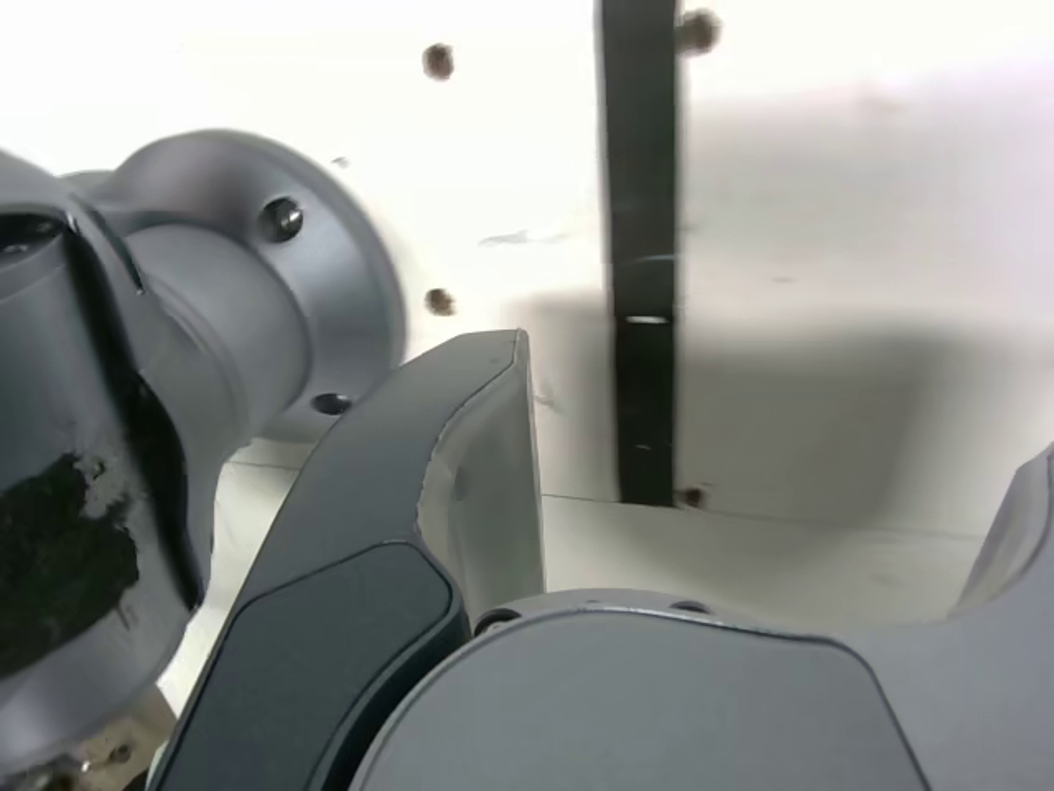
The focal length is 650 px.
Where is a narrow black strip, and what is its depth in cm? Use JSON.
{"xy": [638, 28], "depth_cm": 14.8}
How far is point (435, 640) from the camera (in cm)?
6.4
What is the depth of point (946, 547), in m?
0.197
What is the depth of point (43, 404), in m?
0.109
